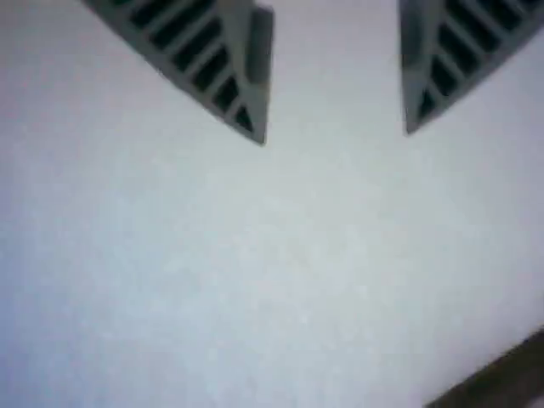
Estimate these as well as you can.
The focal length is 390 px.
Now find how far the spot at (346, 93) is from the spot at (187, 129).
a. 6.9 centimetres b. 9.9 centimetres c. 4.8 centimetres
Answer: a
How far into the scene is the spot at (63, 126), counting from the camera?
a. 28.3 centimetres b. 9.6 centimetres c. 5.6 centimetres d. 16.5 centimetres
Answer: d
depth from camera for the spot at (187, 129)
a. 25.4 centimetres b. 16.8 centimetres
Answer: b
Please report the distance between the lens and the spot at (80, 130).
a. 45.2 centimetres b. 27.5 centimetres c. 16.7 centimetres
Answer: c
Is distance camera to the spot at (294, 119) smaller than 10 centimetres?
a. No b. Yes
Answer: a
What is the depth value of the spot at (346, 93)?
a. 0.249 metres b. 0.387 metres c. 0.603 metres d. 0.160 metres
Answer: d
